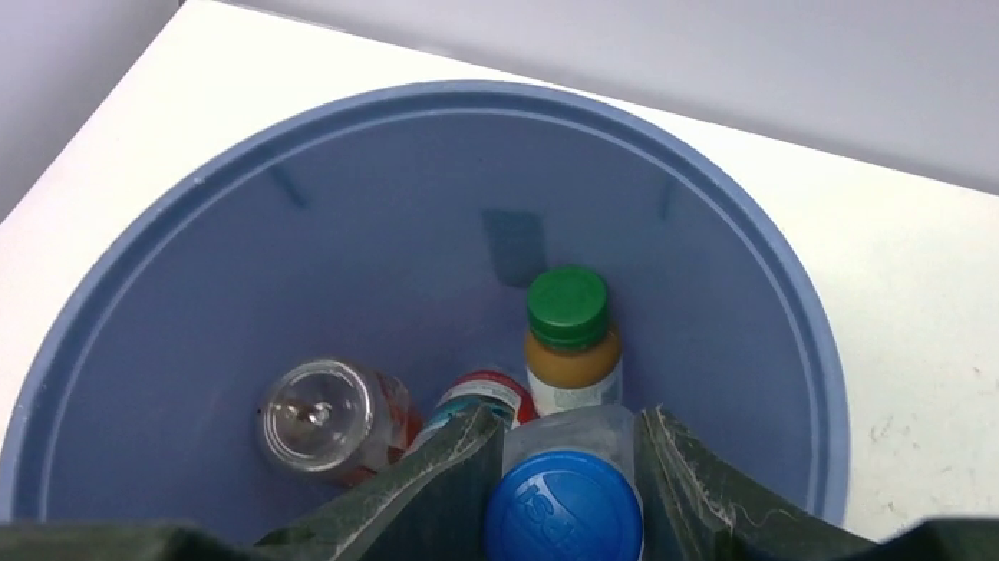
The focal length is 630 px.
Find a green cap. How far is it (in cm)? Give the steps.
Pixel: (564, 300)
Edge pixels: (567, 267), (567, 349)
Span in the image = 349 - 267 = 82 px
Real span ≈ 4.0 cm
Distance = focal length × real span / span in the image = 630 × 4.0 / 82 = 30.7 cm
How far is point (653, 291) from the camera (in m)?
0.281
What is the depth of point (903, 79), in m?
0.467
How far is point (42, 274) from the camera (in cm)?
53.3
